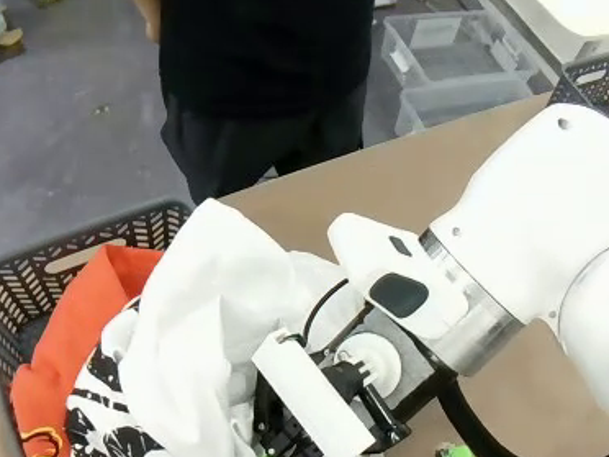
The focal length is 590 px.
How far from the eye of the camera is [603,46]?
2.03 m

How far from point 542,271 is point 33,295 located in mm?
468

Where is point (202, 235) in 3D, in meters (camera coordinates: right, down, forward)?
(-0.071, 0.004, 0.409)

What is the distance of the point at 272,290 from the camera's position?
436mm

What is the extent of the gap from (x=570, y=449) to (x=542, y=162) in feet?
1.44

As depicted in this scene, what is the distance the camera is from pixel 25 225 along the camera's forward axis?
1.60m

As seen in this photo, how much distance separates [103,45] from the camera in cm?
203.2

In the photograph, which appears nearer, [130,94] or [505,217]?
[505,217]

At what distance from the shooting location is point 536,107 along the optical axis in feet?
2.87

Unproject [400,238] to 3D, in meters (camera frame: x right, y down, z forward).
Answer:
(0.056, 0.005, 0.345)

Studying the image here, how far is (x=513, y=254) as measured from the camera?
31.9 centimetres

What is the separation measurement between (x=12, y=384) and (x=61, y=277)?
0.12 metres

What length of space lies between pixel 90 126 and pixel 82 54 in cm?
37.0

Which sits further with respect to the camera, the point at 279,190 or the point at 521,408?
the point at 279,190

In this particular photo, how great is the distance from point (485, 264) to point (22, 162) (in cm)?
171.8

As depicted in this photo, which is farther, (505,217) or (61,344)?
(61,344)

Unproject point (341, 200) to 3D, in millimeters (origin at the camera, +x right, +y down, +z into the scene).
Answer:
(45, -34, 724)

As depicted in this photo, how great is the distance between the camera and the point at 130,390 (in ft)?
1.15

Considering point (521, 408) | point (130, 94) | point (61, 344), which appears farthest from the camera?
point (130, 94)

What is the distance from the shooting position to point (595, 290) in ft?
0.98

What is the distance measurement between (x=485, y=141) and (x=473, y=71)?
1556mm

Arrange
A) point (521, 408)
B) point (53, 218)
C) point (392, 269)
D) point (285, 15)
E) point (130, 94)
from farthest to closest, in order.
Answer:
point (130, 94)
point (53, 218)
point (285, 15)
point (521, 408)
point (392, 269)

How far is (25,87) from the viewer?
187.7cm
